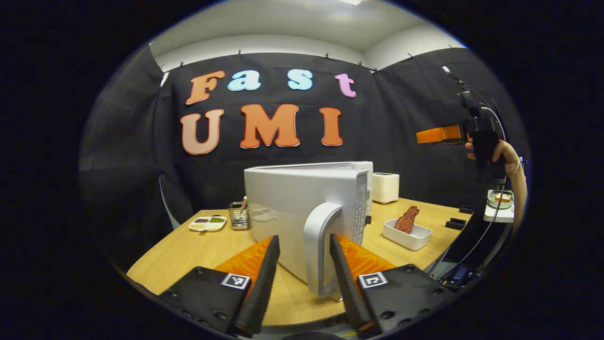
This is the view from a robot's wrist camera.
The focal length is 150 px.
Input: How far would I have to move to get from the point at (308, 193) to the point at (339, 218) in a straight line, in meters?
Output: roughly 0.055 m
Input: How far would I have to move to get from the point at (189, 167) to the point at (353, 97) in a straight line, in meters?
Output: roughly 1.332 m
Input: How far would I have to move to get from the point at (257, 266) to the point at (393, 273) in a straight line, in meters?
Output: roughly 0.093 m
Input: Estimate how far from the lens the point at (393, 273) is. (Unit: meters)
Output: roughly 0.061 m
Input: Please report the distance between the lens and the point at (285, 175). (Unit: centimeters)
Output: roughly 22.3 cm
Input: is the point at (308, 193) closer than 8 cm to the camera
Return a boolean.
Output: false
